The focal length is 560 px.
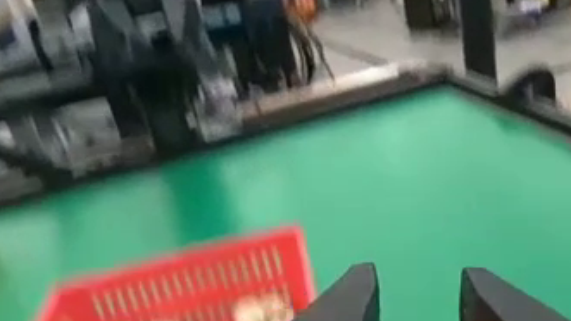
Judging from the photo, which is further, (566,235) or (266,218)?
(266,218)

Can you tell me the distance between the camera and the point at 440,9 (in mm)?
4366

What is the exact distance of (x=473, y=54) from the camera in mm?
2368

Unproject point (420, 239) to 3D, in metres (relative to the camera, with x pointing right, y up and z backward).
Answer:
(0.102, -0.059, -0.412)

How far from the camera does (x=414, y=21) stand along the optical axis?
182.92 inches

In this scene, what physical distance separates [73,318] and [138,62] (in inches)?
9.96

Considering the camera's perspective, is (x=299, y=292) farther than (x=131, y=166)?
No

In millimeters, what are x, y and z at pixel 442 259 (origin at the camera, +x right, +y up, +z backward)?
(111, -70, -380)

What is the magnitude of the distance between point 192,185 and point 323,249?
239 mm

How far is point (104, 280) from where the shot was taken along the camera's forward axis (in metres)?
0.35

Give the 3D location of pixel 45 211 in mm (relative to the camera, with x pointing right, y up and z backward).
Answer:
(-259, -57, -655)

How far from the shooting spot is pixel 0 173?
744mm

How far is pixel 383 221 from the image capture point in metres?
0.45

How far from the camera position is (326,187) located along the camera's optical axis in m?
0.54

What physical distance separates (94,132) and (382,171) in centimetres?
77.6

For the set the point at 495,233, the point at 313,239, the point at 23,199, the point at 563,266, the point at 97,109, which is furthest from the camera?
the point at 97,109

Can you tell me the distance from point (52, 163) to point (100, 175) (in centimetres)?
5.2

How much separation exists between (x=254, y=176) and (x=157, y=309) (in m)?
0.27

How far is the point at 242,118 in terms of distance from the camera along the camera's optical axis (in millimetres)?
762

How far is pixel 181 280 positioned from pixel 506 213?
0.804 feet

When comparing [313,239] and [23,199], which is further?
[23,199]

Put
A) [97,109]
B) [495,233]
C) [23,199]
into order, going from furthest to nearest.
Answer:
1. [97,109]
2. [23,199]
3. [495,233]

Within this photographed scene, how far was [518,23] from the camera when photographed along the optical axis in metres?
4.39
